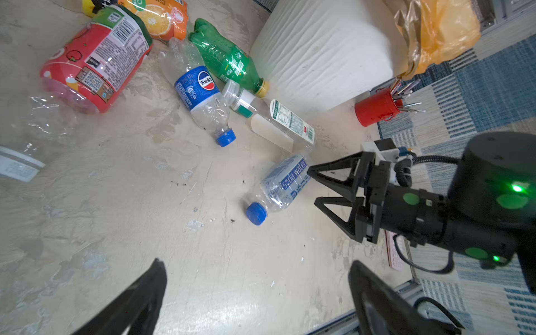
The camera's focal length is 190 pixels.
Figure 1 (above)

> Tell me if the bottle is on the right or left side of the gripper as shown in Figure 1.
left
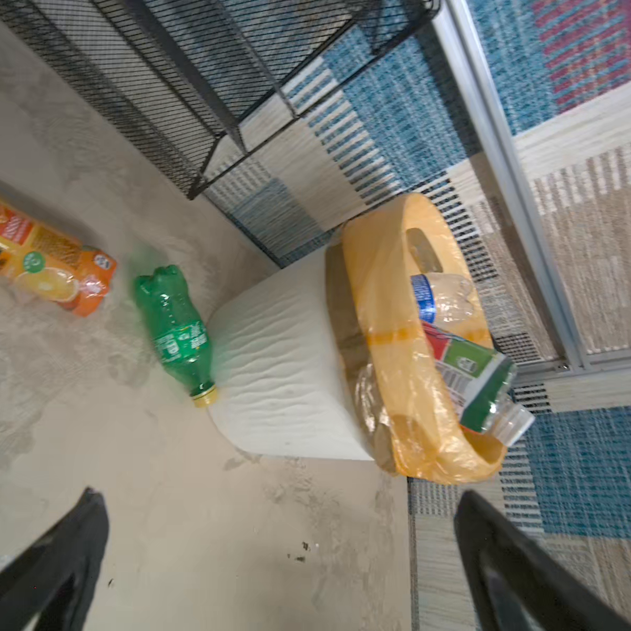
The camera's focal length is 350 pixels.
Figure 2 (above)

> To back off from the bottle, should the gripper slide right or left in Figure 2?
right
